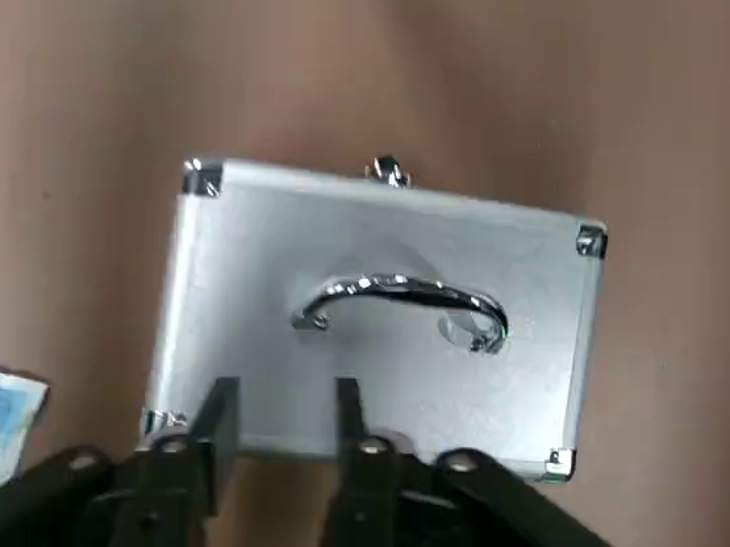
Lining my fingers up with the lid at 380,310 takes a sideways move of 4 centimeters right.
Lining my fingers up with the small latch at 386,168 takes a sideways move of 5 centimeters right.
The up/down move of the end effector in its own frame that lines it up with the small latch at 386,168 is 7 centimeters up.
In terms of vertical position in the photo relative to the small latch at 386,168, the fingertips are further down.
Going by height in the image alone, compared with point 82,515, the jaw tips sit higher.
